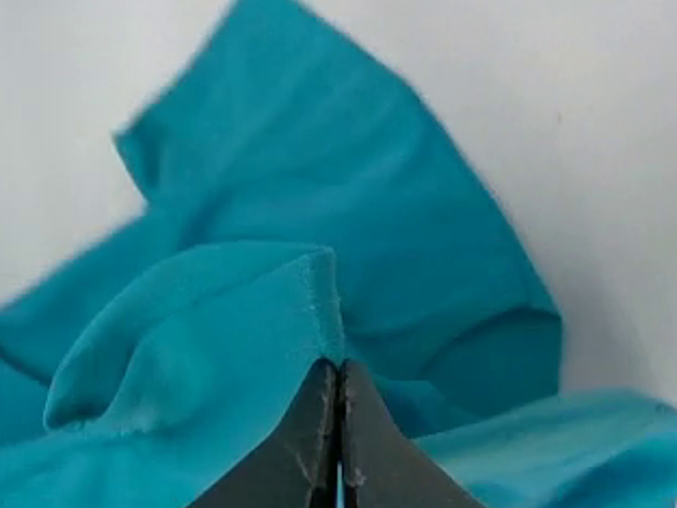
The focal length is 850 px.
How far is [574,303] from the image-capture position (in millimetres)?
409

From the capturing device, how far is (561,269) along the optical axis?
416 millimetres

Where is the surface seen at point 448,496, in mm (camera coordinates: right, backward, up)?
(12, -89, -26)

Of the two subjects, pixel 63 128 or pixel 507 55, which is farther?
pixel 63 128

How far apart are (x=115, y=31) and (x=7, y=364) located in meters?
0.231

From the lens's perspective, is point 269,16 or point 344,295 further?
point 269,16

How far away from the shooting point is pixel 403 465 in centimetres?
9.8

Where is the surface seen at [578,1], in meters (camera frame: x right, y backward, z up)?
(0.129, -0.452, 0.136)

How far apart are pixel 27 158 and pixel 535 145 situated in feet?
1.116

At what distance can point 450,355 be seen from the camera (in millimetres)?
421

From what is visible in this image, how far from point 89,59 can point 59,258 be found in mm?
140

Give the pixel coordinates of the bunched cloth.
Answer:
(308, 303)

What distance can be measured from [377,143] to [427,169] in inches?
1.38

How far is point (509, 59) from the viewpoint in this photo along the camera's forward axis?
457mm

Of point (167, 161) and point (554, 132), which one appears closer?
point (554, 132)

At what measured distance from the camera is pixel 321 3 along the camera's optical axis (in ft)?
1.694

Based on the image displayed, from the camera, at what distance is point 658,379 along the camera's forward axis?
1.266 ft

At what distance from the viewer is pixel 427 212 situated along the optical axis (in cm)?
44.7
